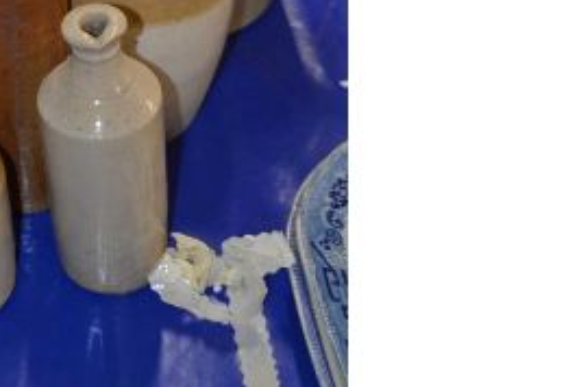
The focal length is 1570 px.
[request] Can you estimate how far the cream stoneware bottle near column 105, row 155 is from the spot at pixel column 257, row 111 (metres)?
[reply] 0.33
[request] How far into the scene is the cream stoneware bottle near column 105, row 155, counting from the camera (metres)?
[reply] 1.28
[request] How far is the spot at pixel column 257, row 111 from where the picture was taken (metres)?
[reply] 1.56
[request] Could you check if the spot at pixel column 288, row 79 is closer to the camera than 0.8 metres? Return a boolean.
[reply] false
